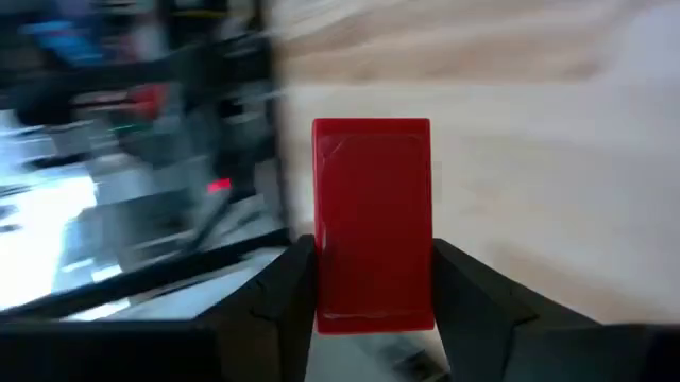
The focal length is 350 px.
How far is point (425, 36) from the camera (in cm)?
33.5
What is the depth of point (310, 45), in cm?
52.8
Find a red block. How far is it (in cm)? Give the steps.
Position in the image: (372, 152)
Edge pixels: (371, 119), (375, 331)
Size in the image = sqrt((375 - 371)^2 + (331 - 119)^2) = 212 px
True size: about 6.1 cm
Depth = focal length * true size / size in the image = 350 * 6.1 / 212 = 10.1 cm
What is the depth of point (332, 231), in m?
0.10
